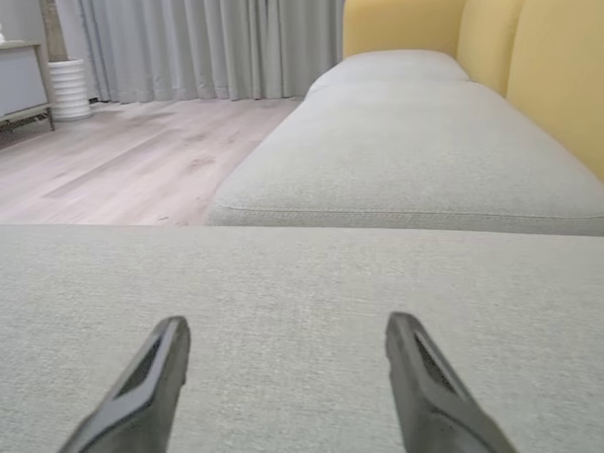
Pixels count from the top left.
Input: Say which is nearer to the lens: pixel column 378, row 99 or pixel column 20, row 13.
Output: pixel column 378, row 99
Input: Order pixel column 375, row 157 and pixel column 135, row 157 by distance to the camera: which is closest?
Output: pixel column 375, row 157
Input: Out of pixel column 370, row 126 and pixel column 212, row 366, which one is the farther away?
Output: pixel column 370, row 126
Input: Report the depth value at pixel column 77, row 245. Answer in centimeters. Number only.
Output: 44.0
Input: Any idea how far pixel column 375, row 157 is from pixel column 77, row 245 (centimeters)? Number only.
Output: 43.9
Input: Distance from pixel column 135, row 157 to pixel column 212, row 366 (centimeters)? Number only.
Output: 222.0
